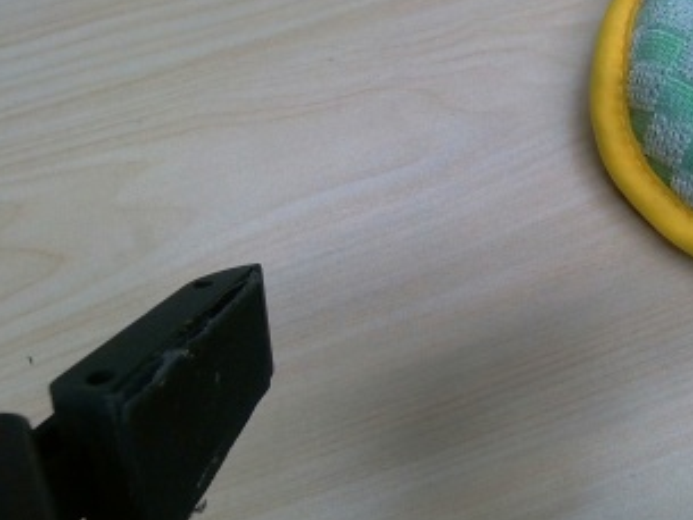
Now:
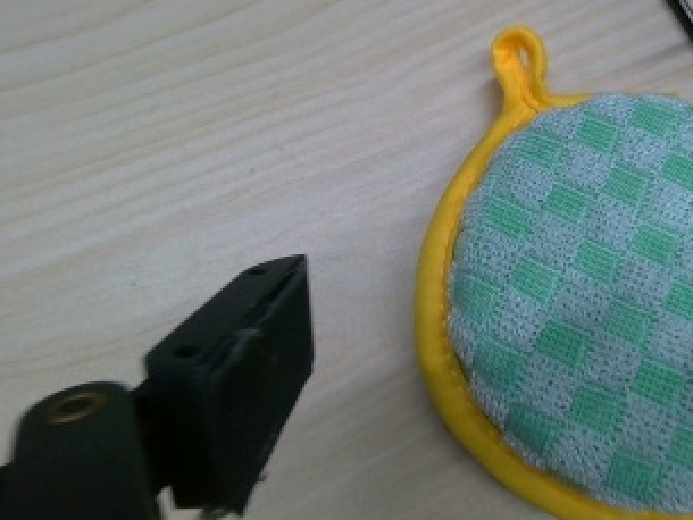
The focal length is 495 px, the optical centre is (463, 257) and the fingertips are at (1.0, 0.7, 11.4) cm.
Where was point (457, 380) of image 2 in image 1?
[629, 139]
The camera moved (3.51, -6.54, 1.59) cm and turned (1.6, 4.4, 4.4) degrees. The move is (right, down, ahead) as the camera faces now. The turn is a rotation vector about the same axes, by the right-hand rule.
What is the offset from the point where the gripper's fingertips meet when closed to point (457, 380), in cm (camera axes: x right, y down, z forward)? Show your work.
Same point in image 1: (629, 139)
Lens distortion: small
Without the rotation = (629, 139) rotated by (-1.6, -4.4, -4.4) degrees = (578, 145)
Disparity in y = 145 − 380 = -235 px
Pixels from centre = 145 − 257 = -112 px
Depth = (focal length × move down − pixels from centre × move ahead) ÷ disparity = (495 × (-6.54) − (-112) × 1.59) ÷ (-235) = (-3237.3 − (-178.08)) ÷ (-235) = -3059.22 ÷ (-235) = 13.0 cm
Right of the camera = (x − centre x) × depth ÷ focal length = (457 − 463) × 13.0 ÷ 495 = -0.2 cm
Down from the camera = (y − centre y) × depth ÷ focal length = (380 − 257) × 13.0 ÷ 495 = 3.2 cm
Offset = (right, down, depth) − fingertips = (-0.2, 3.2, 13.0) − (1.0, 0.7, 11.4) = (-1.2, 2.5, 1.6) cm
If I closed now, would that point be between the fingertips? no
